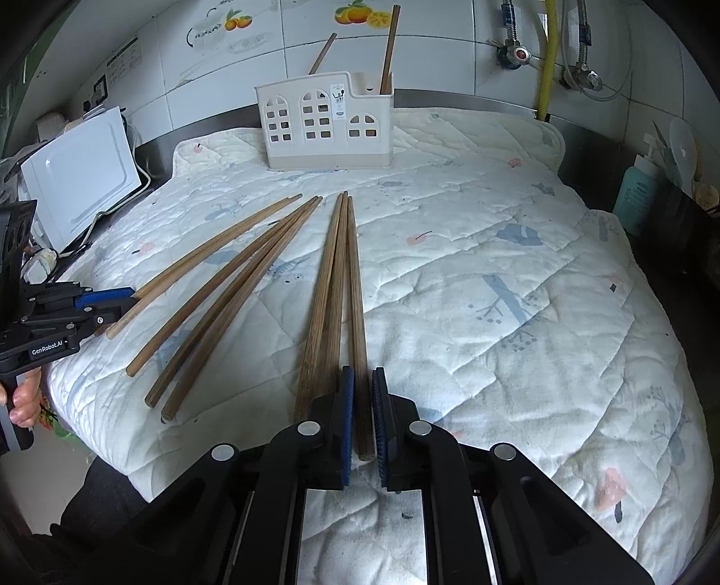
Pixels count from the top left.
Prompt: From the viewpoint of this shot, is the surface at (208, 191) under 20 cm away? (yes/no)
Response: No.

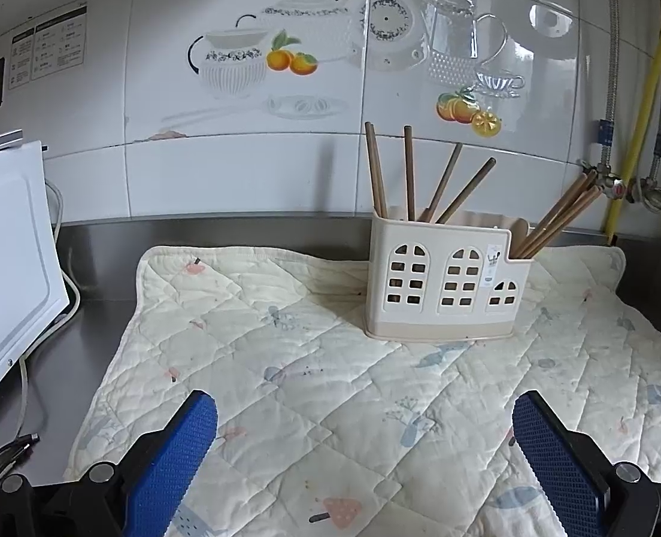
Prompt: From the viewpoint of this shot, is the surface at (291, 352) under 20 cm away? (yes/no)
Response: No.

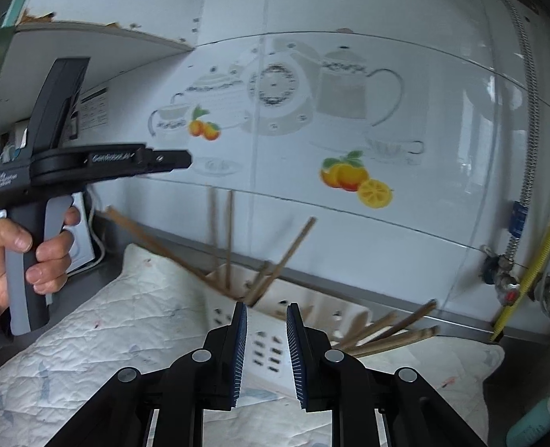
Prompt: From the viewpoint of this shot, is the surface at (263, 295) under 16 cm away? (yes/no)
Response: No.

